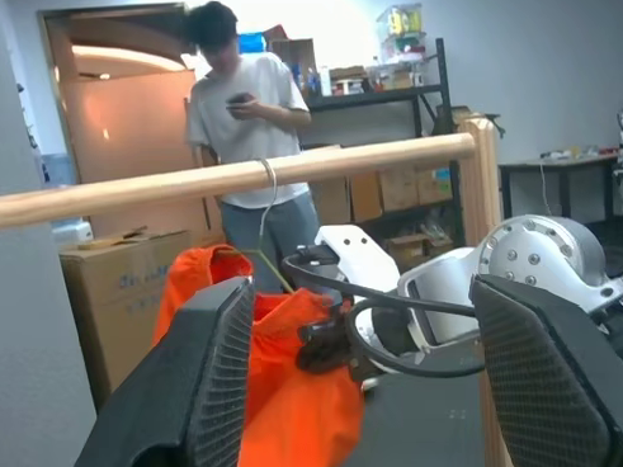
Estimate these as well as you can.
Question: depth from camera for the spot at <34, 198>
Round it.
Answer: 45 centimetres

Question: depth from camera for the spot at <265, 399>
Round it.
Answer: 40 centimetres

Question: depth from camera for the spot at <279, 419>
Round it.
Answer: 40 centimetres

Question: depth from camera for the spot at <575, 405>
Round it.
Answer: 7 centimetres

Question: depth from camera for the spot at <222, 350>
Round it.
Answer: 8 centimetres

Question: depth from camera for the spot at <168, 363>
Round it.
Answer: 7 centimetres

